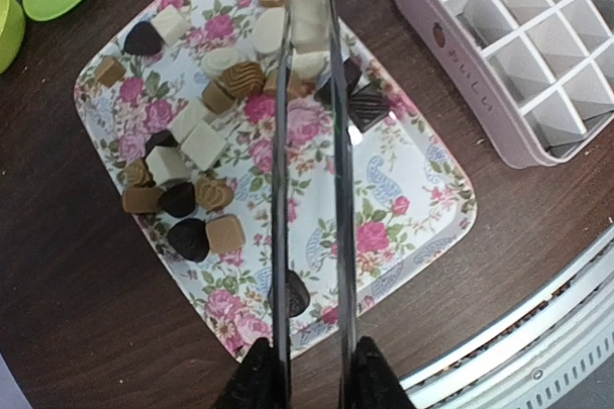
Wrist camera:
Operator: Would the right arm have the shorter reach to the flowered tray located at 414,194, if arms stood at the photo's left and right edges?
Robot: Yes.
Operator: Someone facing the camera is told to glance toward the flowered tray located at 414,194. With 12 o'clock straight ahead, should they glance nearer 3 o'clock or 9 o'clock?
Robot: 9 o'clock.
